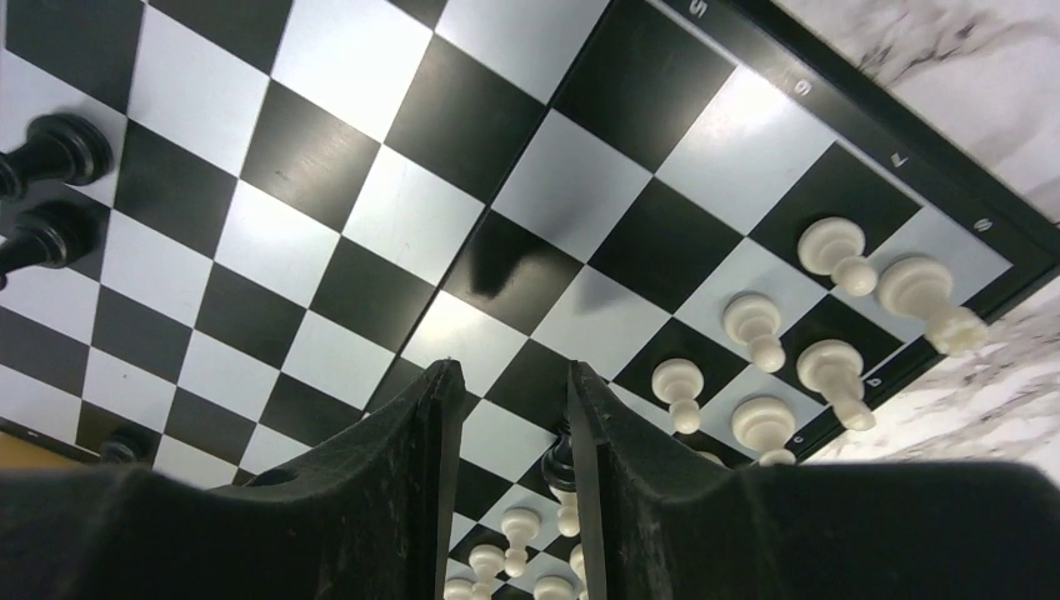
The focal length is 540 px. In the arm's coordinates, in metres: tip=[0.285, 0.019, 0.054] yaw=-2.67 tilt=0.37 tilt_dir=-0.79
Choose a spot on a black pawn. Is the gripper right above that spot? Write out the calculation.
Black pawn: pixel (64, 153)
Going straight down, the gripper lands at: (525, 324)
Error right in the image ~ -0.122 m
Error up in the image ~ 0.056 m
Image right, in the arm's axes = (cos(yaw), sin(yaw)) = (cos(-2.67), sin(-2.67)) = (-0.891, -0.454)
Image up, in the arm's axes = (-sin(yaw), cos(yaw)) = (0.454, -0.891)
Move = error right * image right + error up * image up = -0.122 * (-0.891, -0.454) + 0.056 * (0.454, -0.891) = (0.134, 0.005) m
Goal = tip + move = (0.285, 0.019) + (0.134, 0.005) = (0.419, 0.024) m
Distance to move = sqrt(0.134**2 + 0.005**2) = 0.134 m
Lined up (within 0.02 m)? 0.134 >= 0.02, so no
